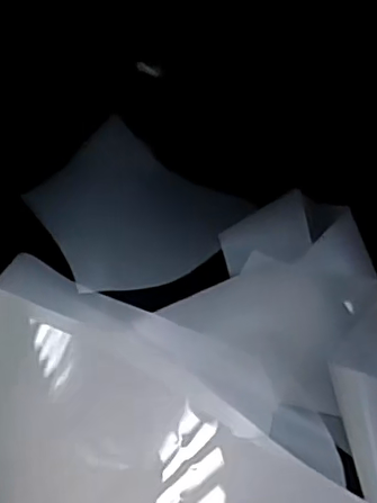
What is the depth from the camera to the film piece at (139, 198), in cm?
93.9
